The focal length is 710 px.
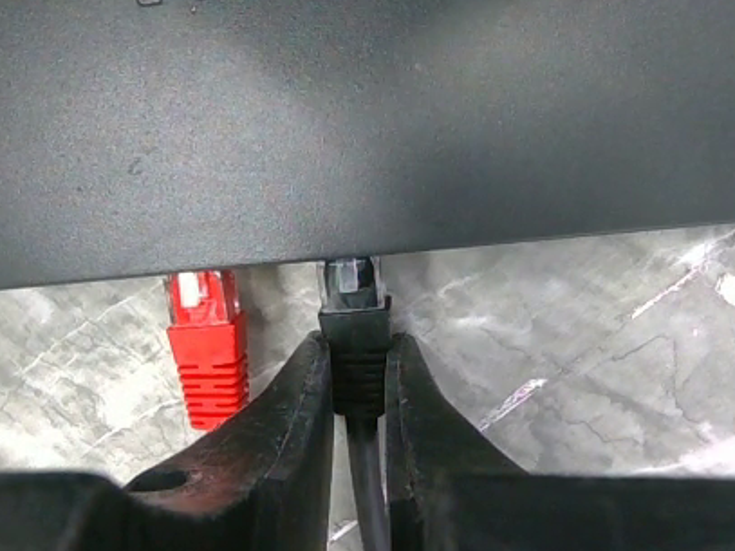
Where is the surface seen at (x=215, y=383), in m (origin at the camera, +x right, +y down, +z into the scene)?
(-0.029, 0.021, 0.137)

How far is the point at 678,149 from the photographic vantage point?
11.1 cm

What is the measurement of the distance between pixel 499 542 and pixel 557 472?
137 millimetres

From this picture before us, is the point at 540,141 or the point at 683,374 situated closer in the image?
the point at 540,141

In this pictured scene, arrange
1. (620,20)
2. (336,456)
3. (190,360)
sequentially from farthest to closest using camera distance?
(336,456), (190,360), (620,20)

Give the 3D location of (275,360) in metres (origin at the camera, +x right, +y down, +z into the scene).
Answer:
(-0.020, 0.018, 0.154)

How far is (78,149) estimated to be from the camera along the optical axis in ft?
0.388

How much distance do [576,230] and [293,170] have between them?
0.048m

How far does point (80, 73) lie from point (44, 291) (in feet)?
0.195

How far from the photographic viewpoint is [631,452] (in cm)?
15.2

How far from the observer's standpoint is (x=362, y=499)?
0.467 feet

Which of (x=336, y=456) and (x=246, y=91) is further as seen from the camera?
(x=336, y=456)

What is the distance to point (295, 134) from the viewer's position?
0.377 feet

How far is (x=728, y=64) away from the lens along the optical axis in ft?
0.352

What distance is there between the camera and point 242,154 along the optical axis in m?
0.116

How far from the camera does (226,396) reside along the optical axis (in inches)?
5.43

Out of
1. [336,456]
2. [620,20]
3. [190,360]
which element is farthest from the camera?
[336,456]

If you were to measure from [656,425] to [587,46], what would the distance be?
0.084 meters

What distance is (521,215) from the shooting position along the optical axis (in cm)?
11.6

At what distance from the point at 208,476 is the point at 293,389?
0.109 feet

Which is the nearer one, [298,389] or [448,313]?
[298,389]

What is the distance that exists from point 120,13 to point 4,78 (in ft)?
0.075

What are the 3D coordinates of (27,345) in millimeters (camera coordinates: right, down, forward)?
(-76, 16, 160)
